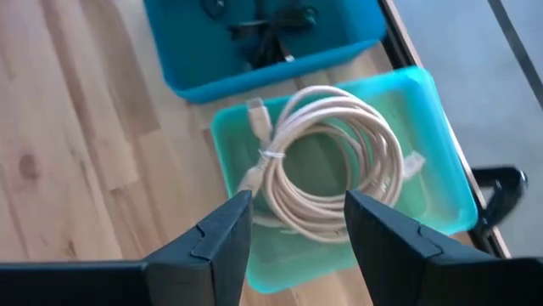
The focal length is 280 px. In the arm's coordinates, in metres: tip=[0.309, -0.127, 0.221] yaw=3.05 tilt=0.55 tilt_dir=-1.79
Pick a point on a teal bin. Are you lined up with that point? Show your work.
Teal bin: at (291, 259)
Spot straight below the gripper: (274, 203)
Offset right in the image ≈ 0.026 m
Offset up in the image ≈ -0.066 m
Image right, in the arm's axes = (cos(yaw), sin(yaw)) = (cos(3.05), sin(3.05)) = (-0.996, 0.091)
Image up, in the arm's axes = (-sin(yaw), cos(yaw)) = (-0.091, -0.996)
Move = offset right * image right + offset up * image up = 0.026 * (-0.996, 0.091) + (-0.066) * (-0.091, -0.996) = (-0.020, 0.068) m
Goal = tip + move = (0.309, -0.127) + (-0.020, 0.068) = (0.289, -0.059) m
Distance to move = sqrt((-0.020)^2 + 0.068^2) = 0.071 m
Lined up (within 0.02 m)? 0.071 >= 0.02, so no
